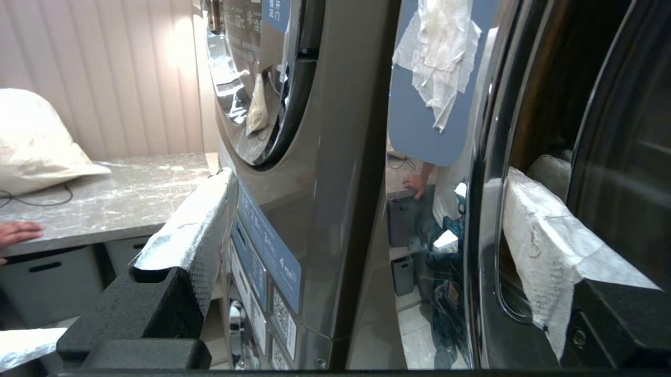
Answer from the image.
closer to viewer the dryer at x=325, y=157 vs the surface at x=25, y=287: the dryer at x=325, y=157
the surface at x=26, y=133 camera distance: 1068 millimetres
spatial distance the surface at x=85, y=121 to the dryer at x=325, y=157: 1359 millimetres
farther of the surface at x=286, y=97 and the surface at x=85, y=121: the surface at x=85, y=121
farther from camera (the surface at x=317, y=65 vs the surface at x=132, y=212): the surface at x=132, y=212
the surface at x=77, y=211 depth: 1074 millimetres
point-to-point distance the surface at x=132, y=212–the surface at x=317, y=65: 1008 millimetres
